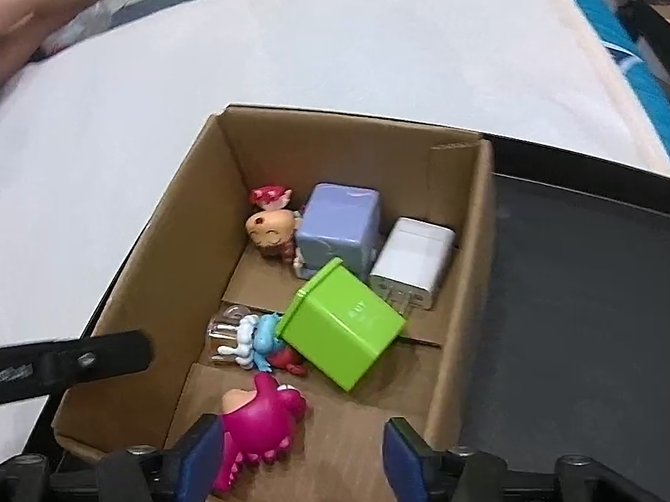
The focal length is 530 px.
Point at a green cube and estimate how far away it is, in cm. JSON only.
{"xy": [340, 323], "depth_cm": 24.7}
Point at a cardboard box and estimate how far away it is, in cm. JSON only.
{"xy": [463, 287], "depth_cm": 19.9}
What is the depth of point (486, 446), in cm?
26.4
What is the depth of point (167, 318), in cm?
27.4
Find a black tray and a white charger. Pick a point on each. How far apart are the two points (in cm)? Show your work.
Black tray: pixel (618, 316), depth ≈ 27.6 cm
White charger: pixel (414, 256), depth ≈ 29.1 cm
Difference in the image plane ≈ 13.2 cm
Depth difference = 29.1 − 27.6 = 1.5 cm
Total distance = √(difference in the image plane² + depth difference²) = √(13.2² + 1.5²) = 13.3 cm
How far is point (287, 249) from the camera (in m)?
0.31
